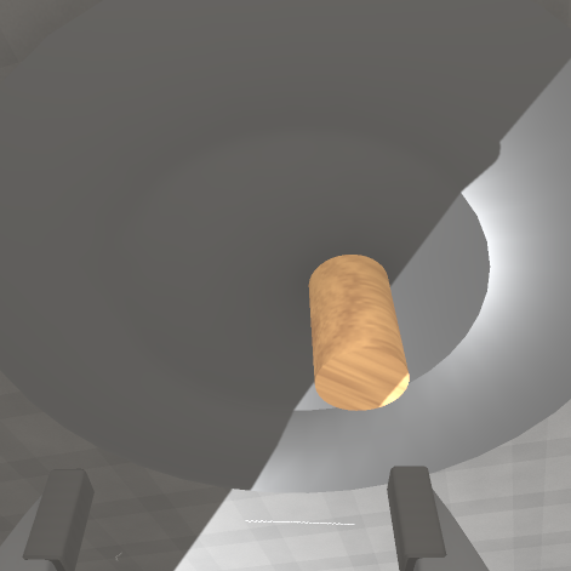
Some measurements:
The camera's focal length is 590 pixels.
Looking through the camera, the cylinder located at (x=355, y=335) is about 16 cm away.
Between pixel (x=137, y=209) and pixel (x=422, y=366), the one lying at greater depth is pixel (x=422, y=366).
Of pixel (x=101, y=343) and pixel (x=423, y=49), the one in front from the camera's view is pixel (x=423, y=49).
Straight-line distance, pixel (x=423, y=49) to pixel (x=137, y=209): 9 cm.
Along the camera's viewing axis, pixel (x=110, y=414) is 23 cm out.
